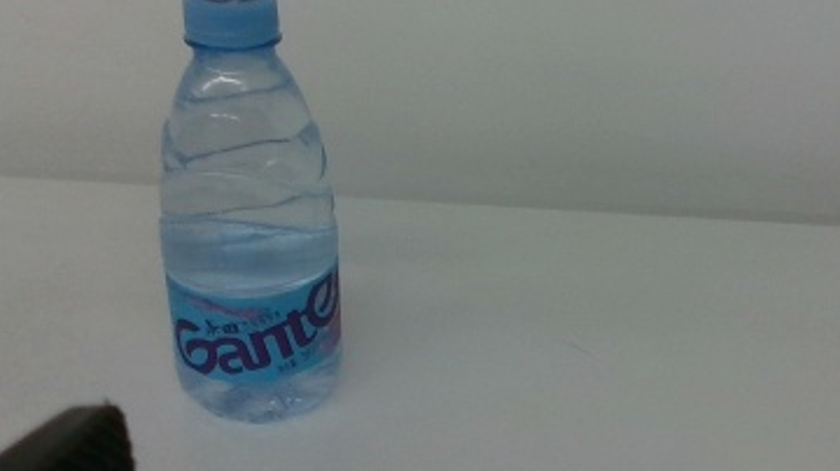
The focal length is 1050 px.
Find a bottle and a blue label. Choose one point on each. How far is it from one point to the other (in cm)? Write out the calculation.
Bottle: pixel (250, 245), depth ~ 39.6 cm
Blue label: pixel (250, 339), depth ~ 40.8 cm
Difference in the image plane ~ 3.7 cm
Depth difference = 40.8 - 39.6 = 1.2 cm
Straight-line distance = sqrt(difference in the image plane**2 + depth difference**2) = sqrt(3.7**2 + 1.2**2) = 3.9 cm
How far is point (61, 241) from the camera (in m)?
0.55
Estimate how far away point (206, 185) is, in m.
0.39
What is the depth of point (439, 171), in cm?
65.4
